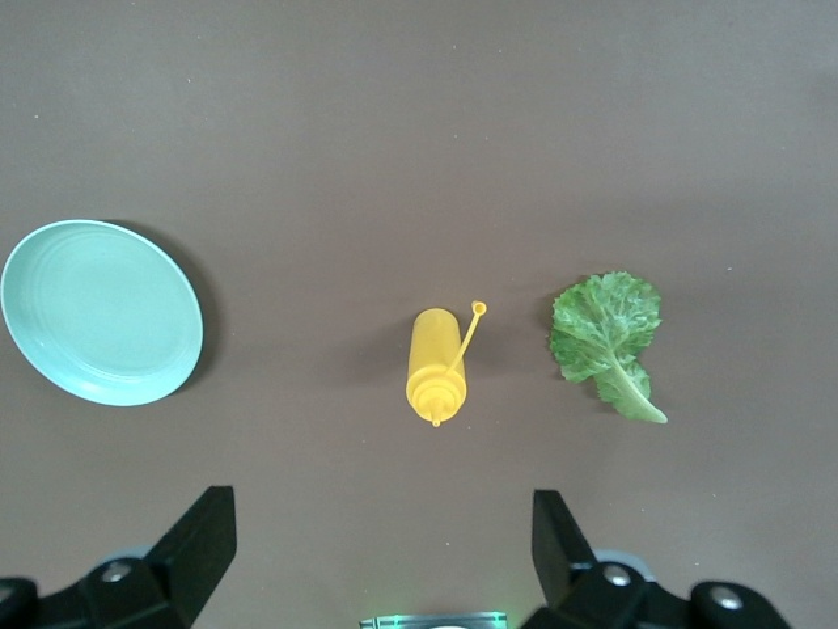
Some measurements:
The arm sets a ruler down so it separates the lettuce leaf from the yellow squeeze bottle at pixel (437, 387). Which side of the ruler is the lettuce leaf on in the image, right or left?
right
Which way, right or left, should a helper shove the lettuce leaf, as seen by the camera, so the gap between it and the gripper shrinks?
left
